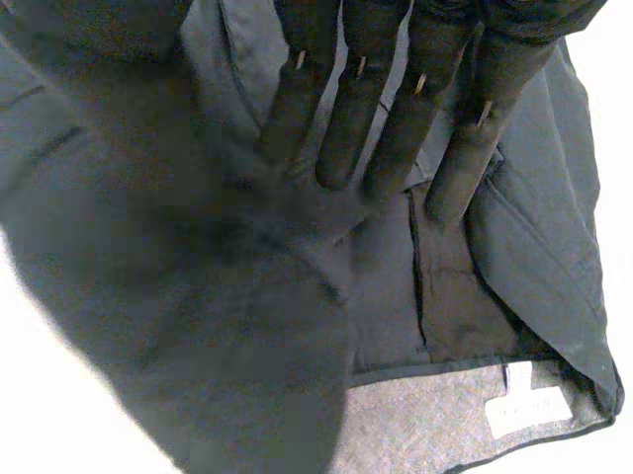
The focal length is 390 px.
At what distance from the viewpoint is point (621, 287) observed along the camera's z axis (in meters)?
0.378

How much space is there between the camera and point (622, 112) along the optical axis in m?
0.497

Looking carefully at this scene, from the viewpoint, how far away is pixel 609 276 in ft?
1.234

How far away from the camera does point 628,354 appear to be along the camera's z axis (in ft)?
1.110

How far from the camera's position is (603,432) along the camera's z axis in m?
0.263

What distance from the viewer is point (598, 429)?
0.261 metres
